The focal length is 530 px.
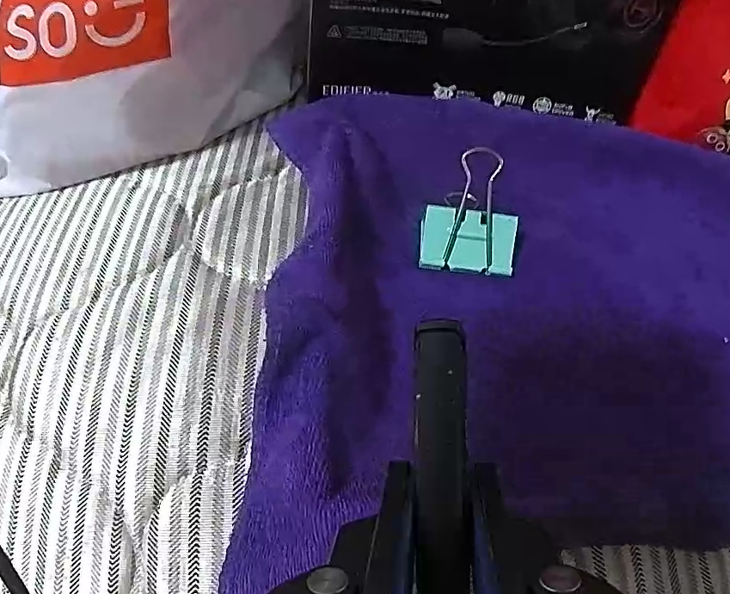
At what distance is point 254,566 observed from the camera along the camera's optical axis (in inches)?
5.36

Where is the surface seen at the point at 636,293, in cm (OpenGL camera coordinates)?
(13.0, 0.3, -23.0)

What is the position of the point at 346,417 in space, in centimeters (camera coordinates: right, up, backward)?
(-0.6, -3.7, -15.9)

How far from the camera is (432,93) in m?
0.297

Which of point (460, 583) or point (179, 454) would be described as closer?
point (460, 583)

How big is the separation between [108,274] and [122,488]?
10.3cm

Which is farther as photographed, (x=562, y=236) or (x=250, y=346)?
(x=562, y=236)

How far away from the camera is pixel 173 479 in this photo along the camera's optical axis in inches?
6.84

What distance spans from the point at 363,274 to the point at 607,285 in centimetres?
11.7

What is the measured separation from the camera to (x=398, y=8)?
0.254m

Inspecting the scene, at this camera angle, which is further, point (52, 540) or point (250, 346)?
point (250, 346)

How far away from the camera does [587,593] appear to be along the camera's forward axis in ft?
0.217

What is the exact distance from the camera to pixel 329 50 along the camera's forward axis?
0.274 meters

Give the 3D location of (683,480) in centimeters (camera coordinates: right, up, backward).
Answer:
(12.5, -7.1, -17.1)

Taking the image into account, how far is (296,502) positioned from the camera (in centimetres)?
13.6

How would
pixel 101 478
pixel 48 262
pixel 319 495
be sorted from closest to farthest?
pixel 319 495, pixel 101 478, pixel 48 262

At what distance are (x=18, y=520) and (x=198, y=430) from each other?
0.278 feet

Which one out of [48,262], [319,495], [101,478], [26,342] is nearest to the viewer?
[319,495]

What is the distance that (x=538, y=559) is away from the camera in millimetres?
78

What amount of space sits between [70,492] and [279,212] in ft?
0.522

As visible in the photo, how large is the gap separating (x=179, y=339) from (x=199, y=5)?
142 millimetres

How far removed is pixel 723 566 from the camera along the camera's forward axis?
15.3 centimetres

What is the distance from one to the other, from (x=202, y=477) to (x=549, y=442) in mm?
128
